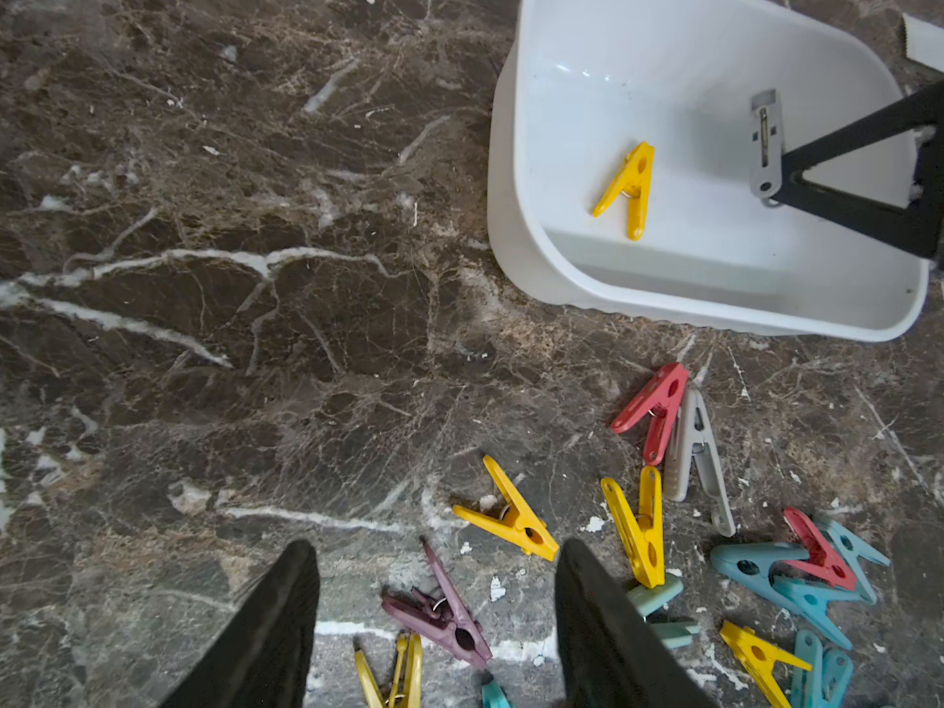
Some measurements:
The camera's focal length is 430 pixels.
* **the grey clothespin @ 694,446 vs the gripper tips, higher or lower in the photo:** higher
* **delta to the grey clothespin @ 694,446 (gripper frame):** 15.0 cm to the right / 8.4 cm down / 12.9 cm forward
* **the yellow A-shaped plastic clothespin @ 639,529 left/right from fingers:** 10.8 cm to the right
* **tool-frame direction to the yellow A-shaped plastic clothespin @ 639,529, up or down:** down
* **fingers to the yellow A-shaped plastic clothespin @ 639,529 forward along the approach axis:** 9.4 cm
